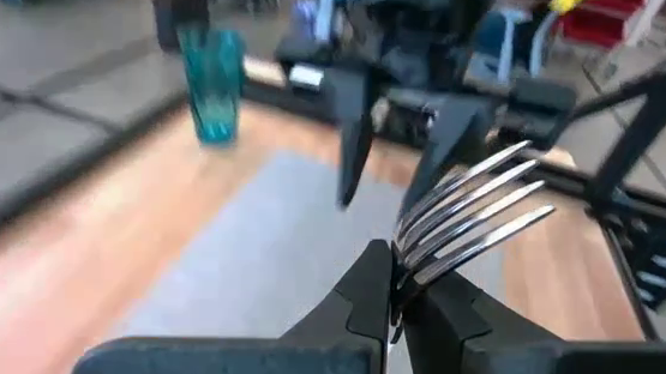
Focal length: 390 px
Tell me the distance from the camera to the spot at (633, 222). (in cm) Answer: 66 cm.
What's the extra depth of the spot at (292, 76) beyond the spot at (435, 275)? (in cm) Answer: 19 cm.
What's farther from the viewpoint: the spot at (649, 279) or the spot at (21, 77)? Answer: The spot at (21, 77).
Give me the depth of the spot at (522, 115). (in cm) Answer: 23 cm.
Distance of the spot at (52, 79) from the lens? (in cm) Answer: 230 cm.
